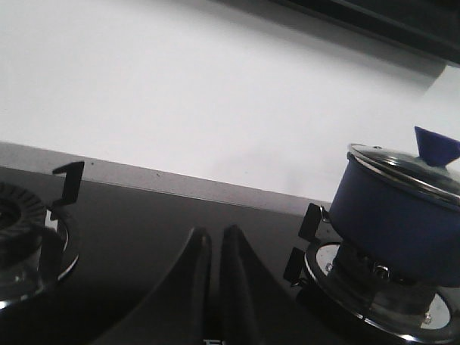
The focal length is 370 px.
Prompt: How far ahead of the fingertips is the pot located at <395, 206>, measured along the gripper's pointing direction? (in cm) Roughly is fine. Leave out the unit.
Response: 21

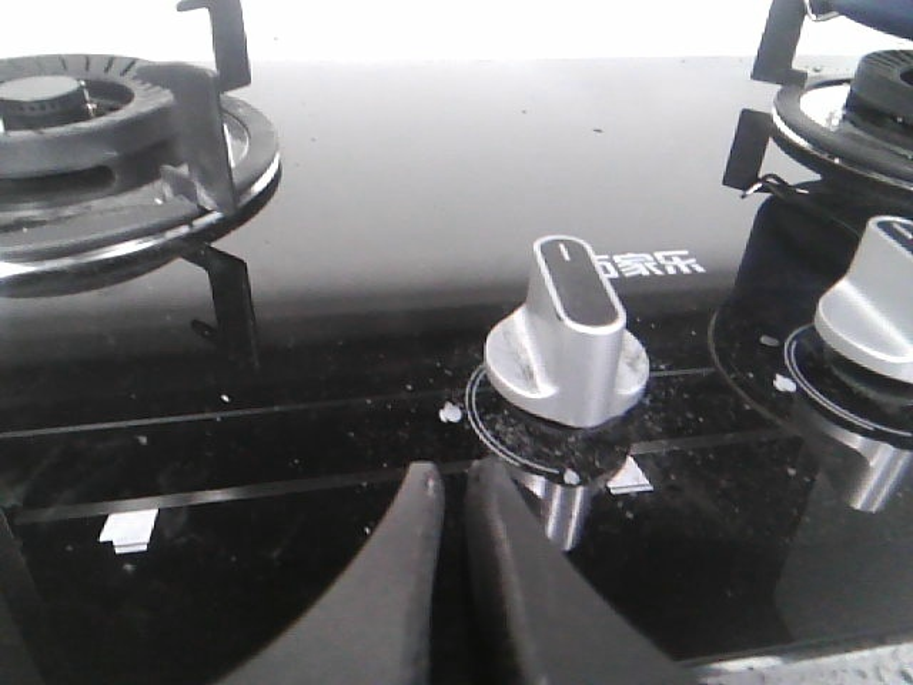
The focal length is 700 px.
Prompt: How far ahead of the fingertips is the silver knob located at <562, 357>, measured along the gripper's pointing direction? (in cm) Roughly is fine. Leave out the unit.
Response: 5

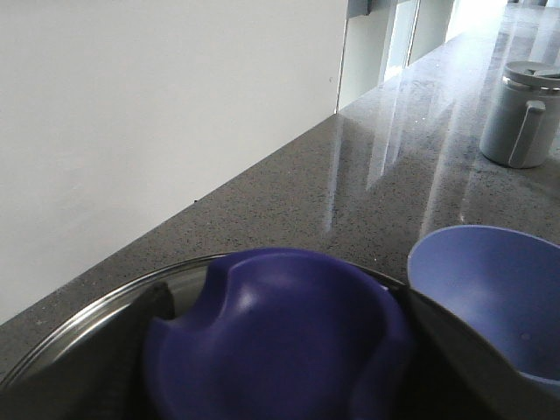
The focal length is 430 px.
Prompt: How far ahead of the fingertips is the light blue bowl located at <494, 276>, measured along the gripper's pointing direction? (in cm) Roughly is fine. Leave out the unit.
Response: 22

